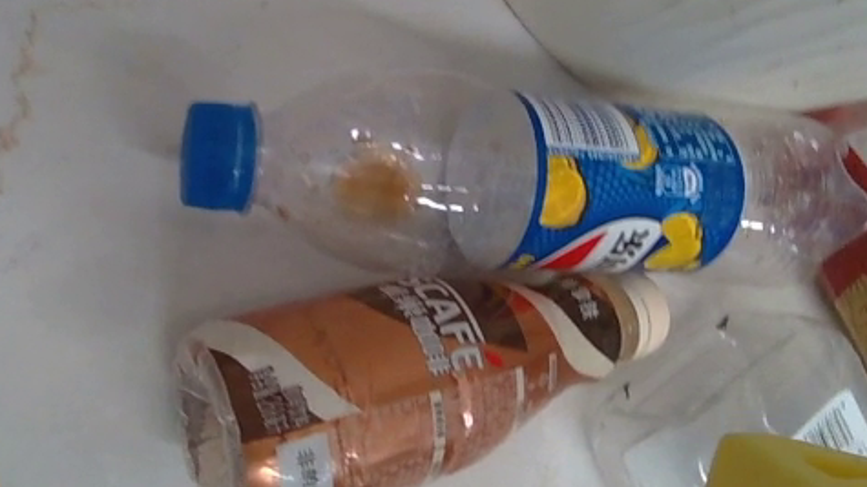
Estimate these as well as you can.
the brown bottle at x=393, y=389 length ... 16.3 cm.
required jaw opening for the brown bottle at x=393, y=389 ... 5.3 cm.
3D distance between the blue-capped bottle at x=482, y=181 and the brown bottle at x=393, y=389 ... 6.5 cm.
the blue-capped bottle at x=482, y=181 distance from viewpoint ... 20.5 cm.
the brown bottle at x=393, y=389 depth from viewpoint ... 18.0 cm.
